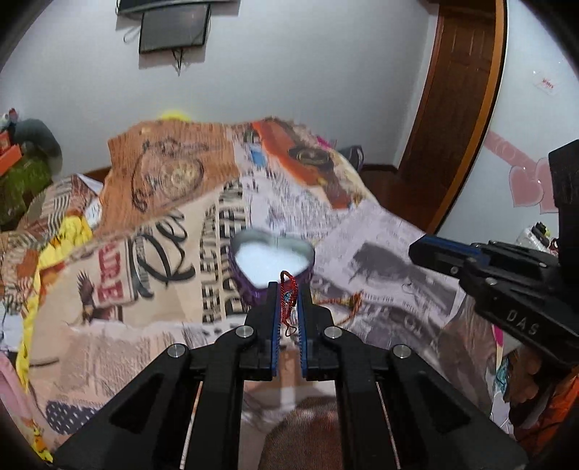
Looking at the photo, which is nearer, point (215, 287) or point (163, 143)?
point (215, 287)

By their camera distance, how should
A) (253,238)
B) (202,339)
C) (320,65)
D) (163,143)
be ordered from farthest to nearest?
(320,65)
(163,143)
(253,238)
(202,339)

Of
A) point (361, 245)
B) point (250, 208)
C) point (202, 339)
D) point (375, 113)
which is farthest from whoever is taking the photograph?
point (375, 113)

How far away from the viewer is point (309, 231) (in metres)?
0.34

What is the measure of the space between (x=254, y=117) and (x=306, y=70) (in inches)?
19.69

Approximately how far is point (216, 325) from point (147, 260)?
0.14 meters

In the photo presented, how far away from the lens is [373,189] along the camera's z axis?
182.0 centimetres

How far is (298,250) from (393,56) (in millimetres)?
2021

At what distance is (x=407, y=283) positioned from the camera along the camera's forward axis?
0.795 feet

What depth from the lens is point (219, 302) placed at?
0.22 m

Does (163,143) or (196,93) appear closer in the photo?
(163,143)

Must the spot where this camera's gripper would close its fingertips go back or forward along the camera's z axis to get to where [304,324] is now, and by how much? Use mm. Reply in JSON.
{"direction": "back", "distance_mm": 45}

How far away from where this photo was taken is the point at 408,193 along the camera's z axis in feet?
6.15

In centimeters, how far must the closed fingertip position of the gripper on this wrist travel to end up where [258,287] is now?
8.1

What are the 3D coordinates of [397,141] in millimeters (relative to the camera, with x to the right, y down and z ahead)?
(1100, -940, 1965)

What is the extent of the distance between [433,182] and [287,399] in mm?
2114

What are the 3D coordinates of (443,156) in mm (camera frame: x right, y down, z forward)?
(1344, -677, 1527)

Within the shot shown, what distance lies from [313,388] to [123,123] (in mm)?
1576

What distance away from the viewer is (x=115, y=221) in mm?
436

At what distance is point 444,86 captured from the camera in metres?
1.28

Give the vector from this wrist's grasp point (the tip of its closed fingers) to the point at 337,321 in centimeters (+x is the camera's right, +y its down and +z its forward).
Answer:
(4.9, 5.6, 8.4)

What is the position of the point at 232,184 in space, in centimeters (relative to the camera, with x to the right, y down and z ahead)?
(-11.5, -9.7, 43.1)

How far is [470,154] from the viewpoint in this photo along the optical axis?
83.7 cm

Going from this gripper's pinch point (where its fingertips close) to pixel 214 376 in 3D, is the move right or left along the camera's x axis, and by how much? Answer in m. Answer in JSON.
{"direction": "left", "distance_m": 0.023}

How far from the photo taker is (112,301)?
0.20 m

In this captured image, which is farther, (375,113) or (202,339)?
(375,113)

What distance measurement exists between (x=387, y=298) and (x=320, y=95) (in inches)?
63.01
